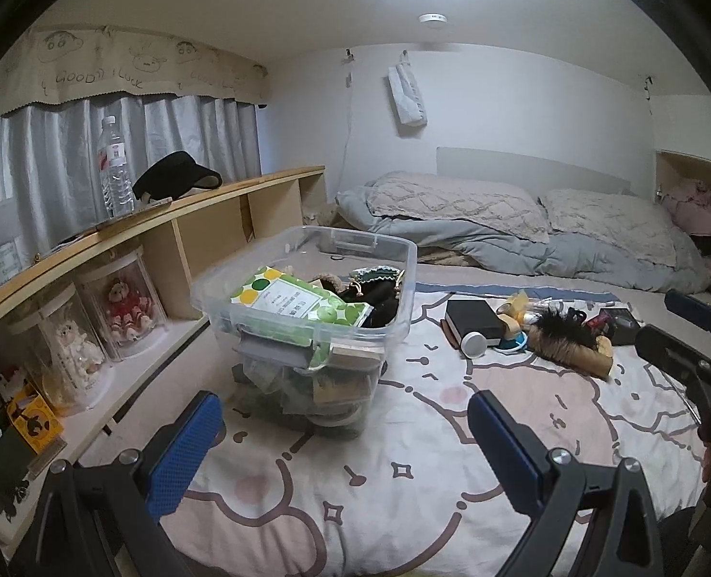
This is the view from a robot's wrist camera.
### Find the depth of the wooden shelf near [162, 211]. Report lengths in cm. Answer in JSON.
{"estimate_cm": 49.0}

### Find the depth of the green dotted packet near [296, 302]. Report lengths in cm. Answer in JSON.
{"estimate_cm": 37.0}

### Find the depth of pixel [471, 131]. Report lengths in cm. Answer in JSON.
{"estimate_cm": 119.8}

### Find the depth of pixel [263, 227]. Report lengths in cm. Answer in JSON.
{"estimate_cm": 125.8}

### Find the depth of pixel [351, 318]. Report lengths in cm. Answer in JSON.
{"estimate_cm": 37.8}

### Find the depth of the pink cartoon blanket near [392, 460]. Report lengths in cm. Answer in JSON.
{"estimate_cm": 32.5}

